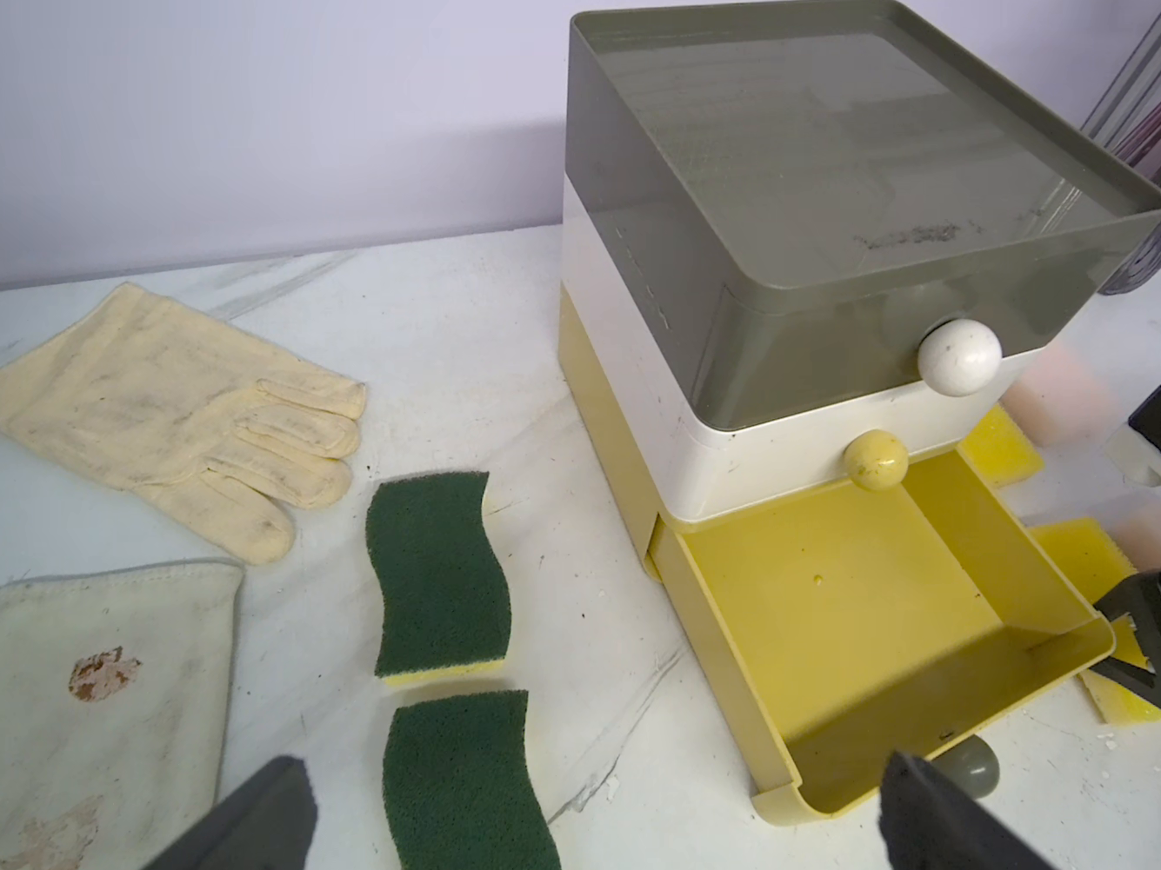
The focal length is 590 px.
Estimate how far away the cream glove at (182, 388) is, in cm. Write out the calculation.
Actual size ≈ 13.7 cm
Endpoints: (129, 491), (218, 320)
Size in the image = √((218 − 129)² + (491 − 320)²) = 193 px
Depth = focal length × actual size ÷ size in the image = 590 × 13.7 ÷ 193 = 41.9 cm
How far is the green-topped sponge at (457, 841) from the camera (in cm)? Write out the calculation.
Actual size ≈ 6.9 cm
Endpoints: (395, 846), (551, 835)
Size in the image = √((551 − 395)² + (846 − 835)²) = 156 px
Depth = focal length × actual size ÷ size in the image = 590 × 6.9 ÷ 156 = 26.1 cm
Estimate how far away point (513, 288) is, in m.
0.499
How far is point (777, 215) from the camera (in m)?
0.224
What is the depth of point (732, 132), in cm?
25.6
